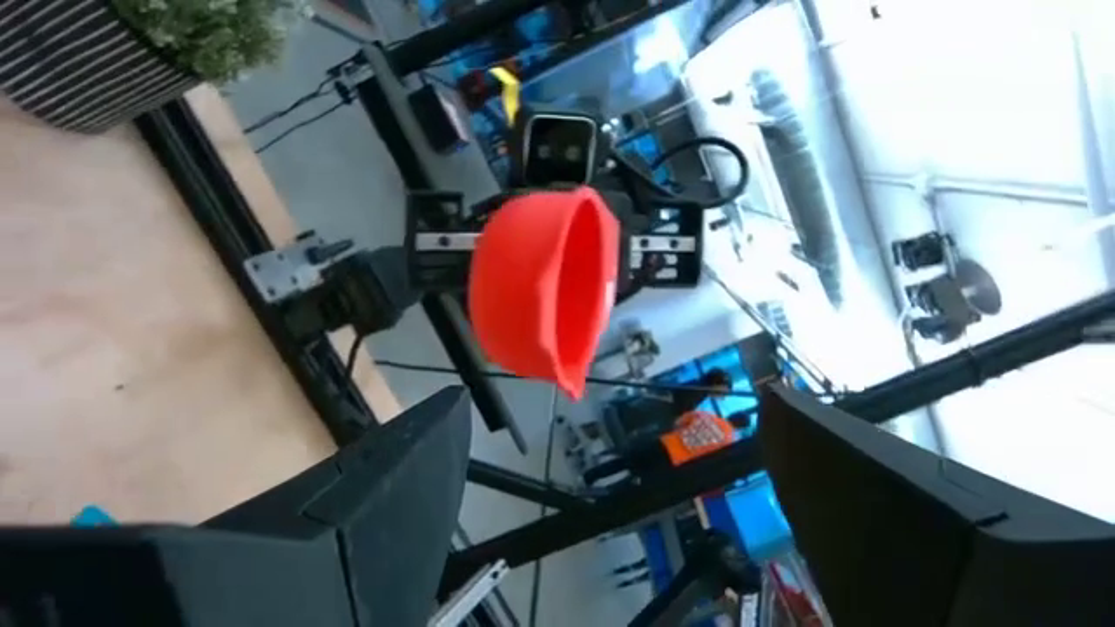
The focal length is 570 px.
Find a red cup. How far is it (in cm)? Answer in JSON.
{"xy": [544, 270], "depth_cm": 14.5}
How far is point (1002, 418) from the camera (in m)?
3.349
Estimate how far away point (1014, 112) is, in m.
2.534
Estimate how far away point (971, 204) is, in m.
3.043
